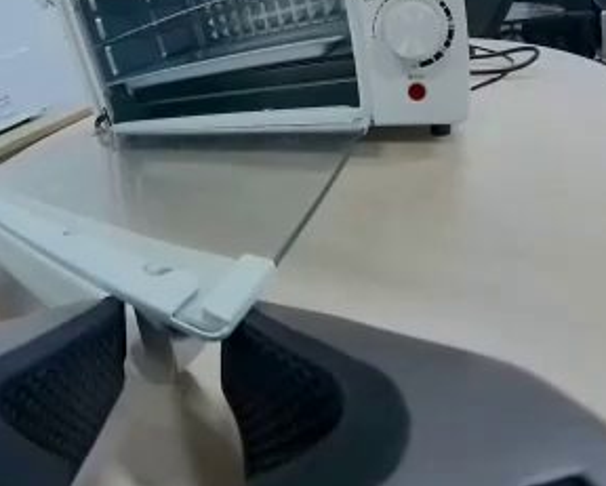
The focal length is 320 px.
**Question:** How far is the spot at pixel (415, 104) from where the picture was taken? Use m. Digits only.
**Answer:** 0.221

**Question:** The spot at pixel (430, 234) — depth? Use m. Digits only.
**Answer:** 0.224

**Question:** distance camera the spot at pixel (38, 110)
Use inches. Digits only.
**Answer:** 32.6

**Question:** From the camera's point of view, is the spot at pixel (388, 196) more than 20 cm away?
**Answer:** Yes

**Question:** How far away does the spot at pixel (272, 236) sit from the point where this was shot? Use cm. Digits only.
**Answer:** 23.6

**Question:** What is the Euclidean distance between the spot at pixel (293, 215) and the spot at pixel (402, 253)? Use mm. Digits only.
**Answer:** 83

